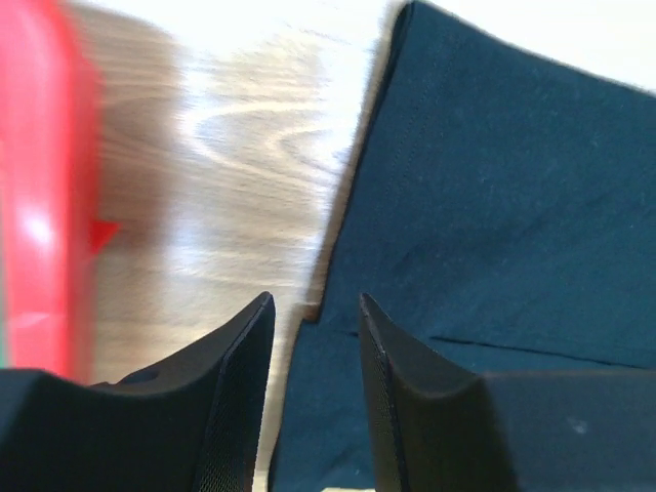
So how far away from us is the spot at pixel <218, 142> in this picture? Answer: Approx. 6.4 in
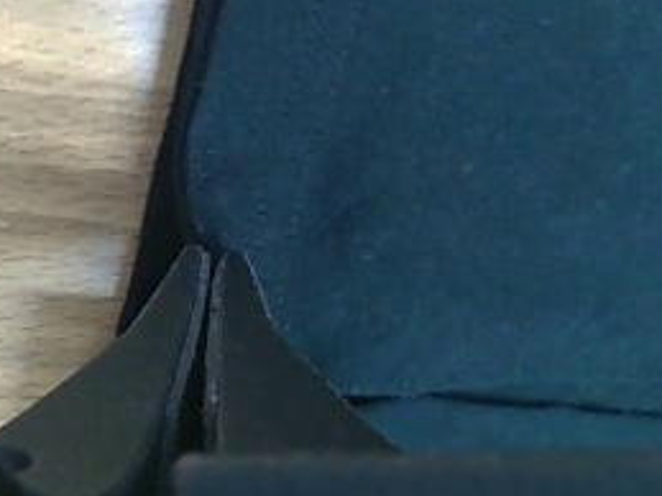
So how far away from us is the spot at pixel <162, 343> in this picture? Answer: Approx. 4.2 in
